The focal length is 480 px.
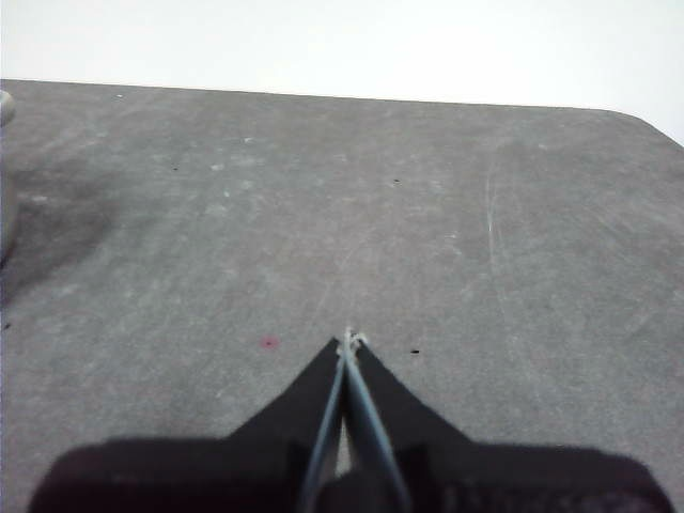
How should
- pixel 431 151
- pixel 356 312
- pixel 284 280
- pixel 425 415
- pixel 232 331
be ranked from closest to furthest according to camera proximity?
1. pixel 425 415
2. pixel 232 331
3. pixel 356 312
4. pixel 284 280
5. pixel 431 151

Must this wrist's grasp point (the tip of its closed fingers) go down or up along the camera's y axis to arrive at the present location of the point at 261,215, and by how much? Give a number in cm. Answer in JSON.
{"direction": "up", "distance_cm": 6.0}

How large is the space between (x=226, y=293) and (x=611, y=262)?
297 millimetres

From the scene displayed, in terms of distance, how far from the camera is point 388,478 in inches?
3.03

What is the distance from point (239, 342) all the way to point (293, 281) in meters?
0.067

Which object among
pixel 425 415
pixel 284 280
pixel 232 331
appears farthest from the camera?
pixel 284 280

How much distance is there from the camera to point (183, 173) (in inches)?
18.95

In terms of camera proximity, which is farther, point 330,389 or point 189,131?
point 189,131

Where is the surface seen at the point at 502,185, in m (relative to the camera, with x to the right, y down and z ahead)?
(0.155, -0.071, 0.493)

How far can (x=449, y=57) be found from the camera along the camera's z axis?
688 mm

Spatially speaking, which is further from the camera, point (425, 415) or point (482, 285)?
point (482, 285)

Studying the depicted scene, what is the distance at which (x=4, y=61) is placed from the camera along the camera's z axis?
27.73 inches

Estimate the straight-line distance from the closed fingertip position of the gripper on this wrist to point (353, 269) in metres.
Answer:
0.225

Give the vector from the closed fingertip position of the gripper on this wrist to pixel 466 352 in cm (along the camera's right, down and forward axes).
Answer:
(7.0, 3.3, 15.9)

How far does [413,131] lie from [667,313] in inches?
14.60

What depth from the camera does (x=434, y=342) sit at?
11.75 inches

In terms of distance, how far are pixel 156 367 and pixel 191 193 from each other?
214 mm

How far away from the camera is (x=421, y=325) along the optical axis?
1.021ft

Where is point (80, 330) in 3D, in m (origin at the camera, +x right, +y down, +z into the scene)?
(-0.163, 0.046, 0.292)

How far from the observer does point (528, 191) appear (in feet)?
1.587

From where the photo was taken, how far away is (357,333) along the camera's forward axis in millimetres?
301

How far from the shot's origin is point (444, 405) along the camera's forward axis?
259 millimetres

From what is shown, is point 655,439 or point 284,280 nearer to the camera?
point 655,439

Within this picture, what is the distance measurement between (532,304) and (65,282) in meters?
0.320

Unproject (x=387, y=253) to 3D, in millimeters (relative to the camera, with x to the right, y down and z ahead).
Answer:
(29, -1, 378)

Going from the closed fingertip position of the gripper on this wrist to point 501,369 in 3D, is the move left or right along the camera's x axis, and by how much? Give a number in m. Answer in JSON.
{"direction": "right", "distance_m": 0.089}

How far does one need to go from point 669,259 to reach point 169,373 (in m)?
0.384
